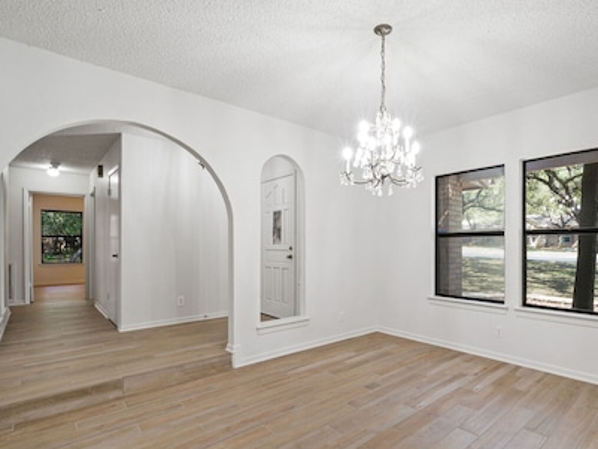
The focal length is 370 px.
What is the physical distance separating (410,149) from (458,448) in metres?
2.02

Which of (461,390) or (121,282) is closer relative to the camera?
(461,390)

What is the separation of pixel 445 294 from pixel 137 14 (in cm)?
394

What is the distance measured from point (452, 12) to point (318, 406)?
2866mm

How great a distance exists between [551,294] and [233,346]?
128 inches

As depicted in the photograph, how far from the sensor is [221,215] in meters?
6.02

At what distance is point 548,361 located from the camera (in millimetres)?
3167

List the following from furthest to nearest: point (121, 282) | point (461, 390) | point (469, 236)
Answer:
point (121, 282) → point (469, 236) → point (461, 390)

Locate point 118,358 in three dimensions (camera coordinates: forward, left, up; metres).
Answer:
(3.77, 1.66, -1.29)

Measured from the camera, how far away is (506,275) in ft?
11.8

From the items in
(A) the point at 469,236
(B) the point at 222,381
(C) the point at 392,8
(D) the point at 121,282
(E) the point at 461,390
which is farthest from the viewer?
(D) the point at 121,282

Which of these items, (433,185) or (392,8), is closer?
(392,8)

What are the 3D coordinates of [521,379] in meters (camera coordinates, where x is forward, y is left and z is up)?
(3.00, -2.04, -1.42)

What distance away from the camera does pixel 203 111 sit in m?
3.81

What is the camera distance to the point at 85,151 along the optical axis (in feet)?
21.6

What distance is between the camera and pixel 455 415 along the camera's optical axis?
2.45 meters

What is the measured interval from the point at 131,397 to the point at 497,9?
384 cm

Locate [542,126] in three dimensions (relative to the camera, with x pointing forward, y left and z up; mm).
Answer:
(3361, -2437, 984)

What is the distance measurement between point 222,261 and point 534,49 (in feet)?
15.9

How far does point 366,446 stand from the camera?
2.15 metres

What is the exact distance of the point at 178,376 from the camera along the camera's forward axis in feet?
11.3

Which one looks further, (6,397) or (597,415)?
(6,397)

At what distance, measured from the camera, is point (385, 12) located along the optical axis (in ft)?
7.46
